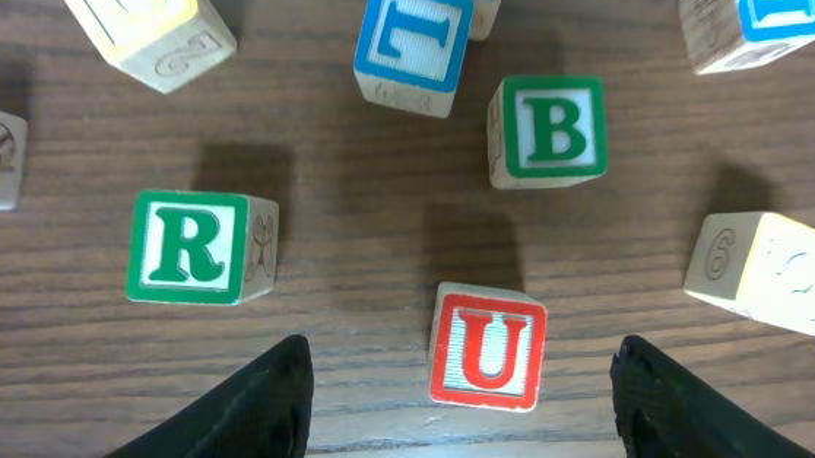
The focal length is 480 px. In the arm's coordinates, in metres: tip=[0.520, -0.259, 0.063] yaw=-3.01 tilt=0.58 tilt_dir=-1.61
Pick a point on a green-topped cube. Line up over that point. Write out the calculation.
Green-topped cube: pixel (203, 234)
Spot straight below the gripper: (441, 332)
Offset right in the image ≈ -0.064 m
Offset up in the image ≈ 0.027 m
Image right, in the arm's axes = (cos(yaw), sin(yaw)) = (cos(-3.01), sin(-3.01)) = (-0.991, -0.131)
Image up, in the arm's axes = (-sin(yaw), cos(yaw)) = (0.131, -0.991)
Move = offset right × image right + offset up × image up = -0.064 × (-0.991, -0.131) + 0.027 × (0.131, -0.991) = (0.067, -0.018) m
New position = tip + move = (0.520, -0.259) + (0.067, -0.018) = (0.587, -0.277) m
Length of the move = √(0.067² + (-0.018)²) = 0.069 m
Lined up already (within 0.02 m)? 0.069 ≥ 0.02, so no
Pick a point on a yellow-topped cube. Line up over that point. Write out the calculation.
Yellow-topped cube: pixel (145, 13)
Spot straight below the gripper: (441, 332)
Offset right in the image ≈ -0.082 m
Offset up in the image ≈ 0.087 m
Image right, in the arm's axes = (cos(yaw), sin(yaw)) = (cos(-3.01), sin(-3.01)) = (-0.991, -0.131)
Image up, in the arm's axes = (-sin(yaw), cos(yaw)) = (0.131, -0.991)
Move = offset right × image right + offset up × image up = -0.082 × (-0.991, -0.131) + 0.087 × (0.131, -0.991) = (0.093, -0.075) m
New position = tip + move = (0.520, -0.259) + (0.093, -0.075) = (0.613, -0.334) m
Length of the move = √(0.093² + (-0.075)²) = 0.119 m
Lined up already (within 0.02 m)? 0.119 ≥ 0.02, so no
